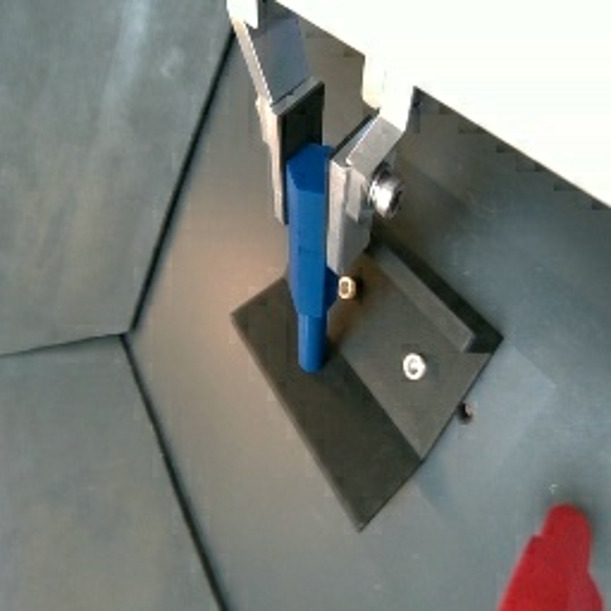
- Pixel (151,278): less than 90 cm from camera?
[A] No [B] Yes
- [B] Yes
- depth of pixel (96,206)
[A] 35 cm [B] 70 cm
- [A] 35 cm
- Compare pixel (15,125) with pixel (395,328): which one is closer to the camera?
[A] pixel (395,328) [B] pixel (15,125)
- [A] pixel (395,328)
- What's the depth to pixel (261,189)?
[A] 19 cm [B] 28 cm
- [B] 28 cm
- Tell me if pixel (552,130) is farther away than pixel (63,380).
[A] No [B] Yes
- [A] No
